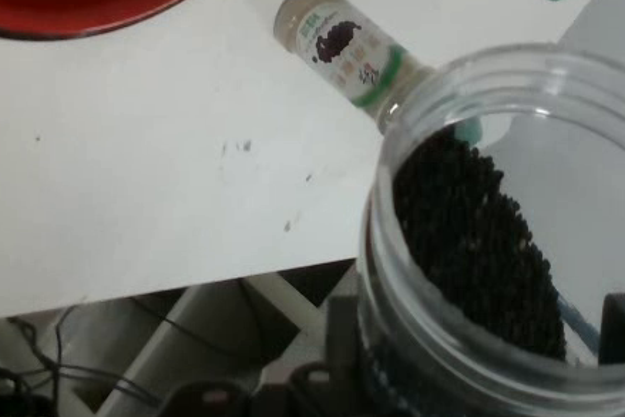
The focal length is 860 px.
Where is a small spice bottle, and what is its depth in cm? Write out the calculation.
Position in the image: (318, 26)
Edges: (324, 77), (372, 22)
Span in pixels = √((372 - 324)² + (77 - 22)²) = 73 px
Physical span ≈ 3.3 cm
Depth = focal length · physical span / span in pixels = 860 · 3.3 / 73 = 38.9 cm
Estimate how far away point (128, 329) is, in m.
1.634
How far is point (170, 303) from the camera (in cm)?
158.1
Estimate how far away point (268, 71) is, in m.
0.433
